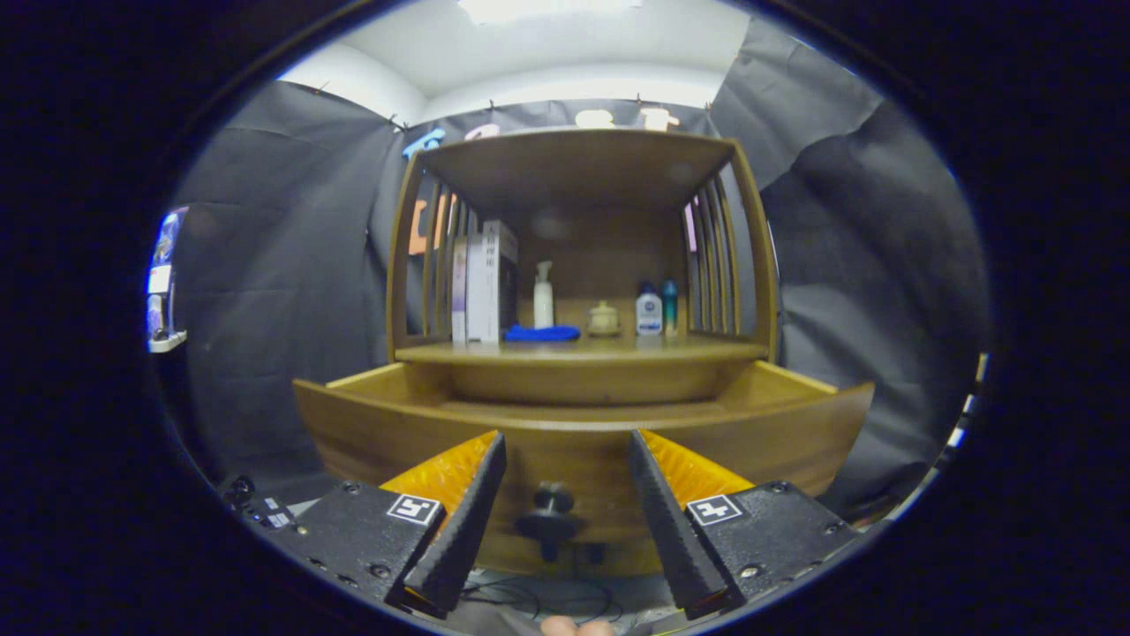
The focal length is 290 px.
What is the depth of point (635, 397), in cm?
42.7
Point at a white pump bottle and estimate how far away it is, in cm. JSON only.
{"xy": [543, 297], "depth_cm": 65.1}
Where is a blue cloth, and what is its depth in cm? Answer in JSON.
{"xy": [541, 332], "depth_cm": 55.4}
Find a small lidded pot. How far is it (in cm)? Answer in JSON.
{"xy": [604, 319], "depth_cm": 61.5}
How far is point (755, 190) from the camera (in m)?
0.323
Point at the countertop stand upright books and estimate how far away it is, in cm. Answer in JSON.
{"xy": [483, 283], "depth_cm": 54.4}
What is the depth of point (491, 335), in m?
0.543
